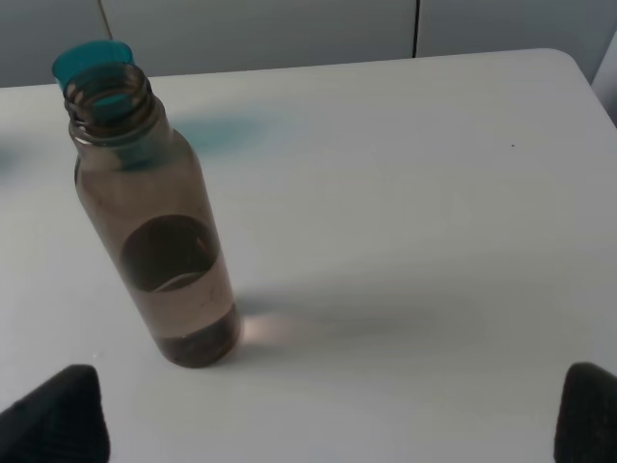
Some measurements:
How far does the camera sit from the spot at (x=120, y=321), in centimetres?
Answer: 45.4 cm
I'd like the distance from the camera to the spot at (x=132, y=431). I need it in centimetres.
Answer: 39.7 cm
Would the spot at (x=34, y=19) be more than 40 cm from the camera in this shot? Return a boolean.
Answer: True
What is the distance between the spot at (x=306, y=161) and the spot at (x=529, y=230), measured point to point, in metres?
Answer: 0.210 m
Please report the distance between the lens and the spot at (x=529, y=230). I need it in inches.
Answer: 19.7 in
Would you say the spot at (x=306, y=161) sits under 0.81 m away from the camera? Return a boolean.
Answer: True
